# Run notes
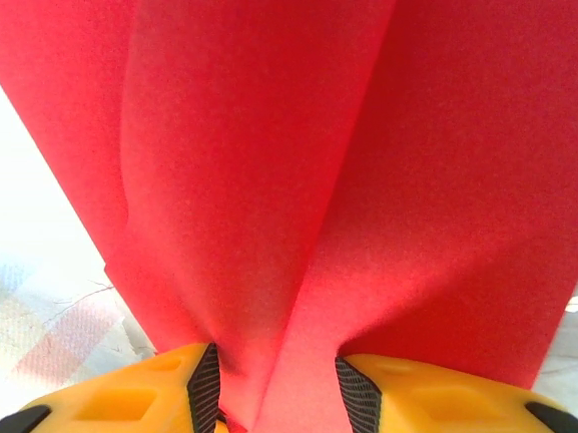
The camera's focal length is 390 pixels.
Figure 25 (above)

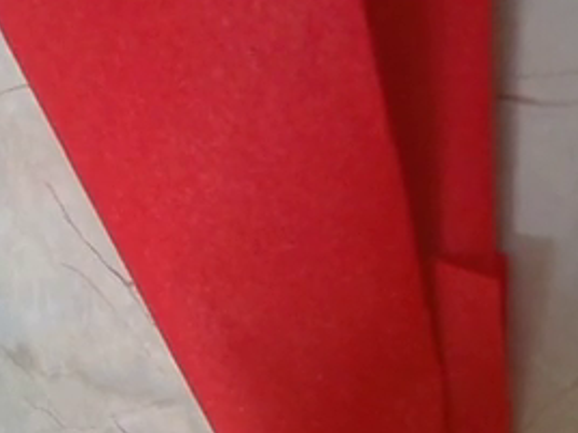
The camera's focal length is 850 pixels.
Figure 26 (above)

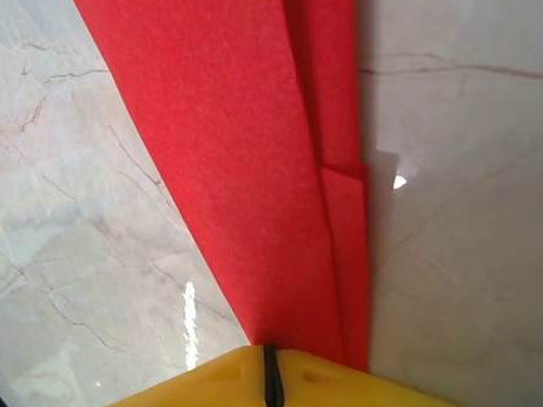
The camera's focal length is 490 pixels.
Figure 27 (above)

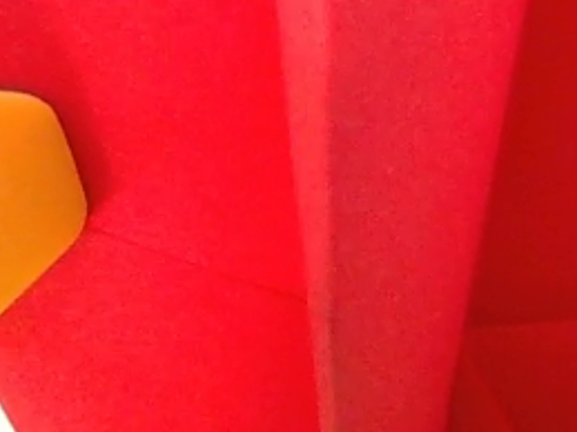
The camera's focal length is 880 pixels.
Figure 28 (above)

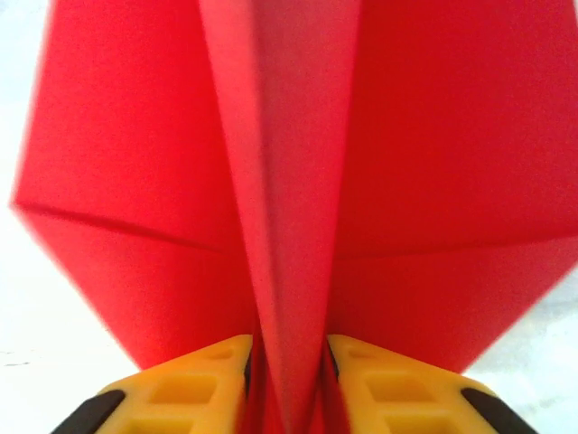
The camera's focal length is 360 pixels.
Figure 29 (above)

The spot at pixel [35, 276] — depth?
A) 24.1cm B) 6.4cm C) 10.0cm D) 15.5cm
C
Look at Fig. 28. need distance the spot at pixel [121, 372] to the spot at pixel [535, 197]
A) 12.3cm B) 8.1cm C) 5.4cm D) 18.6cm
C
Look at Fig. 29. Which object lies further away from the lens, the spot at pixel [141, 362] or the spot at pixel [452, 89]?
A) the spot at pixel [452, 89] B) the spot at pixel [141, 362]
B
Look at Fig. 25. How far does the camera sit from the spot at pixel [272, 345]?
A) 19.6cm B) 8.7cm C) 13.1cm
B
